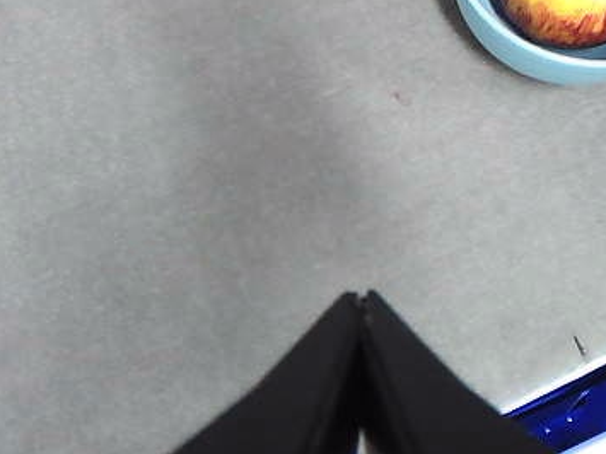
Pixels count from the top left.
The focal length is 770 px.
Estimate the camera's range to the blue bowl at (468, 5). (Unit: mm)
329 mm
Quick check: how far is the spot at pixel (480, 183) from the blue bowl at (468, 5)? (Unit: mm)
81 mm
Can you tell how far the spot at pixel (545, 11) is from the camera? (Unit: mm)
326 mm
